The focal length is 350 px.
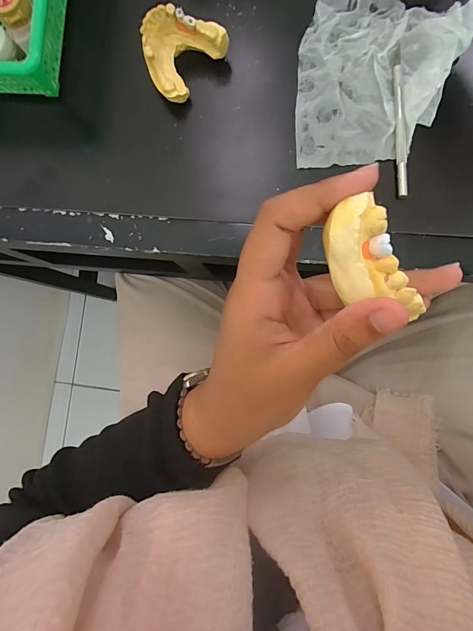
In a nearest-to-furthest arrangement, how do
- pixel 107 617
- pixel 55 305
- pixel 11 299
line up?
pixel 107 617 → pixel 11 299 → pixel 55 305

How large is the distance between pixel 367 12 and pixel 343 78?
63mm

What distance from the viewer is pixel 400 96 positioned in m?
0.294

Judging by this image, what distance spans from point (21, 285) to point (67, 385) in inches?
13.45

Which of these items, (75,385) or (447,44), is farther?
(75,385)

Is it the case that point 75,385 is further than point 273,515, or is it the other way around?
point 75,385

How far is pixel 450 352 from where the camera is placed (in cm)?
39.0

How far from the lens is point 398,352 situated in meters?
0.422

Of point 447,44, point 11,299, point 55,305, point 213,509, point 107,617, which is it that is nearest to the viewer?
point 107,617

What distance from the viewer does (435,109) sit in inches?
11.61

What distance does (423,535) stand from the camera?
16.4 cm

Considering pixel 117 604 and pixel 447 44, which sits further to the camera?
pixel 447 44

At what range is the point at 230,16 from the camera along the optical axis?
0.320 meters

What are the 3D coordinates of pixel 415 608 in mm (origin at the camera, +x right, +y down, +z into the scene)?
(72, 118, 138)

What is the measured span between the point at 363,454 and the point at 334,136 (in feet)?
0.864

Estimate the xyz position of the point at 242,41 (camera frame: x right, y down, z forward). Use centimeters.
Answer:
(0.6, -25.2, 31.9)

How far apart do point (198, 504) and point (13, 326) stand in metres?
0.879

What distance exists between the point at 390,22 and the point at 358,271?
31.1cm

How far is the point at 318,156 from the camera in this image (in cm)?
30.6

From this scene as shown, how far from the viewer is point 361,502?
18.4 centimetres

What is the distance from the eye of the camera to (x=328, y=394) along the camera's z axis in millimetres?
423

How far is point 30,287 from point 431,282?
96.5cm

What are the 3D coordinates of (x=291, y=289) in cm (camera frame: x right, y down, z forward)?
(2.7, -1.3, 16.8)
